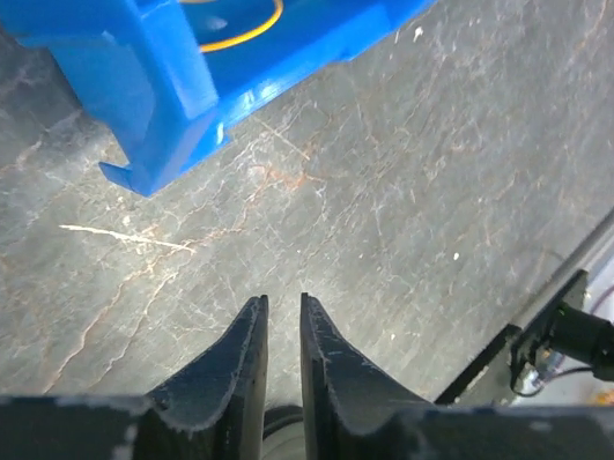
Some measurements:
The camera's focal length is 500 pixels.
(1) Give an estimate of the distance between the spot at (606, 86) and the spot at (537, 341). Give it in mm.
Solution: 320
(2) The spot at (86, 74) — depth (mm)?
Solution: 161
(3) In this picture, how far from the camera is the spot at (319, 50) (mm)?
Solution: 209
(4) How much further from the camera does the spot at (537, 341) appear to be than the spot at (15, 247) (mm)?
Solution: 439
